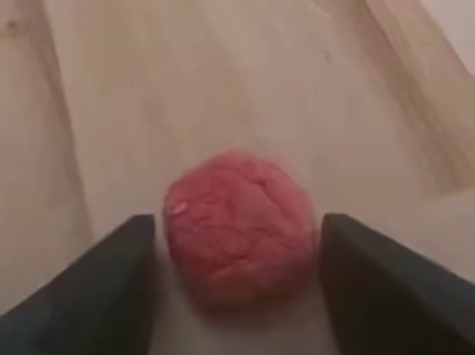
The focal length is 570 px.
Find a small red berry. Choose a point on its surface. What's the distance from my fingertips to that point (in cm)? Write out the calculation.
Where the fingertips would meet: pixel (248, 232), depth ~ 10.9 cm
Small red berry: pixel (215, 257), depth ~ 9.4 cm
Ahead = object depth - fingertip depth = 9.4 - 10.9 = -1.5 cm
Right of the fingertips ~ -0.7 cm
Down from the fingertips ~ 0.2 cm
Distance = sqrt(ahead**2 + right**2 + down**2) = sqrt((-1.5)**2 + (-0.7)**2 + 0.2**2) = 1.7 cm
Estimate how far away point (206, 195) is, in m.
0.099
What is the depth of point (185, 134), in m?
0.117
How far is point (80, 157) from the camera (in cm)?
11.5
